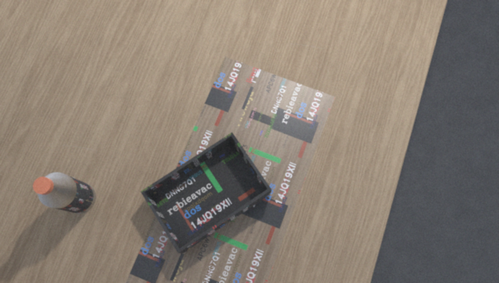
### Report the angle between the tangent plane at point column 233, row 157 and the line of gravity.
90°.

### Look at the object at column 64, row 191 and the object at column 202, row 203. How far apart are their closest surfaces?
4.3 in.

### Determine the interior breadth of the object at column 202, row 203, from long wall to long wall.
5.1 in.

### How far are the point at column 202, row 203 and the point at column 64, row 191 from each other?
10.6 in.

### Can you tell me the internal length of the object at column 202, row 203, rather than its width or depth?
8.1 in.

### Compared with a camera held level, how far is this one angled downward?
76°.

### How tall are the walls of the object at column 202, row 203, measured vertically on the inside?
2.3 in.

